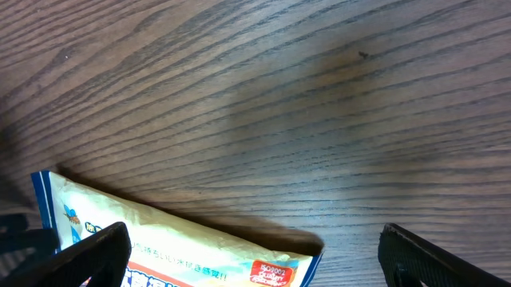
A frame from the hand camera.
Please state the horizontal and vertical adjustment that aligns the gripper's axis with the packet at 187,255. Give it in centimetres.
4.8 centimetres to the left and 8.1 centimetres down
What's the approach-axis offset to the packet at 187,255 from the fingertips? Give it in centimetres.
~6.4 centimetres
